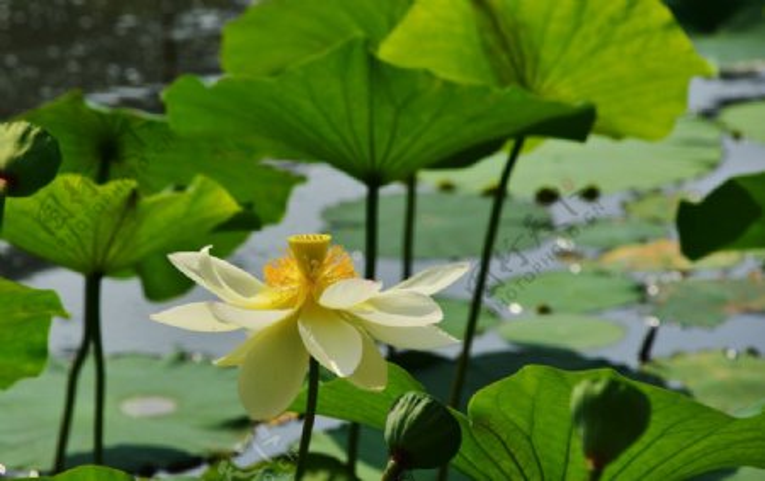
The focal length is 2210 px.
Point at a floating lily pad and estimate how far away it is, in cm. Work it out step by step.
Position in the image: (600, 162)
Endpoints: (427, 179), (719, 148)
Span in the image = √((719 - 427)² + (179 - 148)²) = 294 px
Physical span ≈ 45.5 cm
Depth = focal length · physical span / span in the image = 2210 · 45.5 / 294 = 342.0 cm
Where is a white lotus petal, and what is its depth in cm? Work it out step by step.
Position in the image: (272, 371)
Endpoints: (257, 418), (288, 322)
Span in the image = √((288 - 257)² + (418 - 322)²) = 101 px
Physical span ≈ 5.8 cm
Depth = focal length · physical span / span in the image = 2210 · 5.8 / 101 = 126.9 cm
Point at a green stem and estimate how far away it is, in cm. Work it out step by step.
Position in the image: (483, 277)
Endpoints: (453, 407), (521, 138)
Span in the image = √((521 - 453)² + (407 - 138)²) = 277 px
Physical span ≈ 26.5 cm
Depth = focal length · physical span / span in the image = 2210 · 26.5 / 277 = 211.4 cm
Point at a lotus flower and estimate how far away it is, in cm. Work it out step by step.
Position in the image: (308, 316)
Endpoints: (152, 316), (441, 316)
Span in the image = 441 - 152 = 289 px
Physical span ≈ 16.7 cm
Depth = focal length · physical span / span in the image = 2210 · 16.7 / 289 = 127.7 cm
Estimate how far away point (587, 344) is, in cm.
259.5
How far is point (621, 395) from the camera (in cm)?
115.9
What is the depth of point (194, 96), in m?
2.033
